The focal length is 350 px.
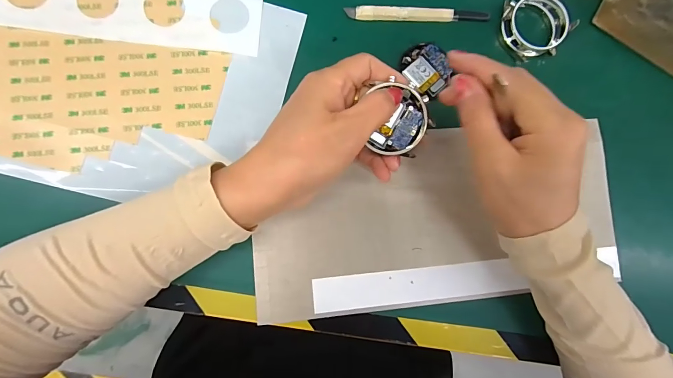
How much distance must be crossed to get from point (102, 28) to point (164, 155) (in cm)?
10.4

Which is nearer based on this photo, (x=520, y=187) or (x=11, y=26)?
(x=520, y=187)

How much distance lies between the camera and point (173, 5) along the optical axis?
0.265 m

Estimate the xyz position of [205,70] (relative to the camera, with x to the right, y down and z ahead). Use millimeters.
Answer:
(-95, -87, 262)

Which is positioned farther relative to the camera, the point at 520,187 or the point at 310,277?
the point at 310,277

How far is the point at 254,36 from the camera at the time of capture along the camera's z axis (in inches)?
10.42

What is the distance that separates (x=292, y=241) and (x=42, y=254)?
0.451 ft

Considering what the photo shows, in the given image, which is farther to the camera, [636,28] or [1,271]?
[636,28]

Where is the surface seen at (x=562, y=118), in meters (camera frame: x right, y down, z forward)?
(0.110, -0.034, 0.165)

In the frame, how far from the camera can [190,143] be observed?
256mm

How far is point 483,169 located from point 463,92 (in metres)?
0.045

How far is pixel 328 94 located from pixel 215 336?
0.976 ft

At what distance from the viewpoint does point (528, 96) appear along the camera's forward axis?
177mm

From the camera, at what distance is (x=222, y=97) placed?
0.854 feet

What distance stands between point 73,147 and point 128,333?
2.968 feet

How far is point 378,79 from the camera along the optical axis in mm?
221

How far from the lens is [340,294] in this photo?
256 mm

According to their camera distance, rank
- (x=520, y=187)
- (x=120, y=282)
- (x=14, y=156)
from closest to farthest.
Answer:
(x=520, y=187)
(x=120, y=282)
(x=14, y=156)

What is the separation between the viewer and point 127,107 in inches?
10.16

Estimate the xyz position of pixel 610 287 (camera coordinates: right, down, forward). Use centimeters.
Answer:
(16.0, 5.7, 19.8)

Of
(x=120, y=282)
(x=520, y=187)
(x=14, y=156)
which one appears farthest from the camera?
(x=14, y=156)

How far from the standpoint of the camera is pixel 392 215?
0.903ft

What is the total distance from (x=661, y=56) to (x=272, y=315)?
14.27 inches
